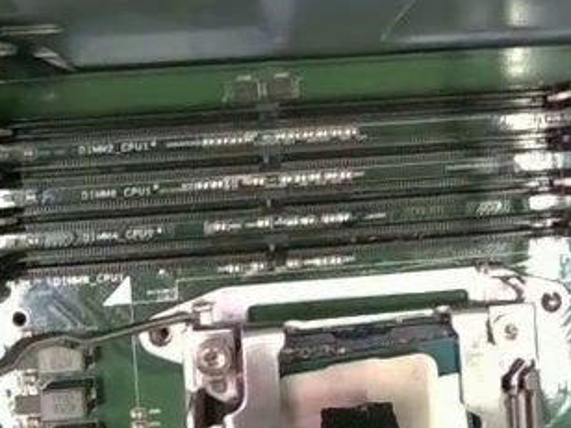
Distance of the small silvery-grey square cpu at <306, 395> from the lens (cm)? About 17.1 cm
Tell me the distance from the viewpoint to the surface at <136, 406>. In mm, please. About 177 mm
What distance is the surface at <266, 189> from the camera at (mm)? About 174 mm
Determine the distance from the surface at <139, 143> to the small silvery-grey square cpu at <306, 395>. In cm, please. About 6.9 cm
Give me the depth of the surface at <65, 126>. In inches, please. About 6.7 in
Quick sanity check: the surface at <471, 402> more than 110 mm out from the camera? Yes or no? Yes
